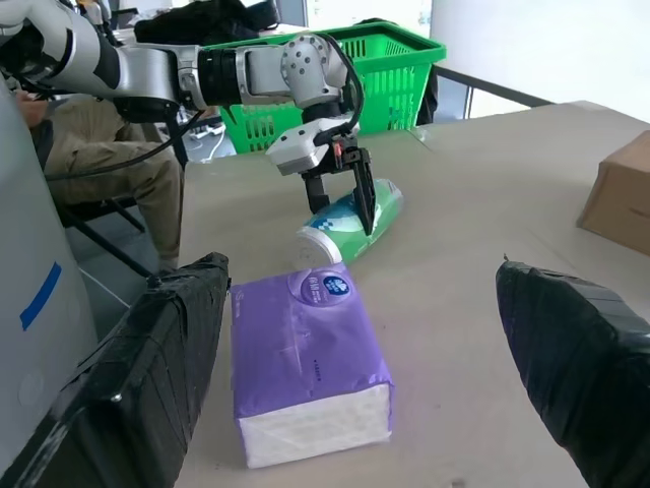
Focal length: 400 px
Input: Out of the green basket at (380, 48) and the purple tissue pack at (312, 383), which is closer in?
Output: The purple tissue pack
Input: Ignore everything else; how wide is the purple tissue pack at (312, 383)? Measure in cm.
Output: Roughly 8.6 centimeters
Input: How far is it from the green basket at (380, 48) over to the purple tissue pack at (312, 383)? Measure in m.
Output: Roughly 0.751 meters
